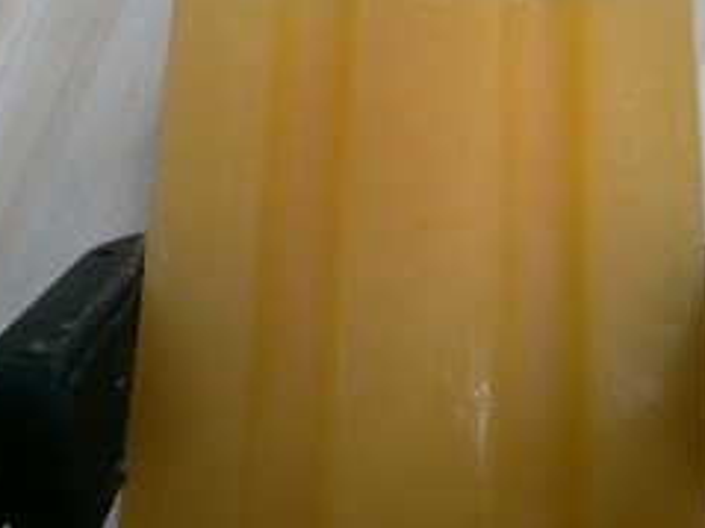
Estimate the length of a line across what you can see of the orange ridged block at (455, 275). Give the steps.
True span ≈ 6.6 cm
Edges: (146, 275), (703, 275)
Span in pixels = 703 - 146 = 557 px
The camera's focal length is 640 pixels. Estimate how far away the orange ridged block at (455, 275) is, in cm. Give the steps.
Depth = focal length * true span / span in pixels = 640 * 6.6 / 557 = 7.6 cm
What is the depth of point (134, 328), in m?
0.076
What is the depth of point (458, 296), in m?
0.074
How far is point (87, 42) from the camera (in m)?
0.122
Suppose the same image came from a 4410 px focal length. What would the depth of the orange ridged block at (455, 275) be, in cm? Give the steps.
Depth = focal length * true span / span in pixels = 4410 * 6.6 / 557 = 52.3 cm
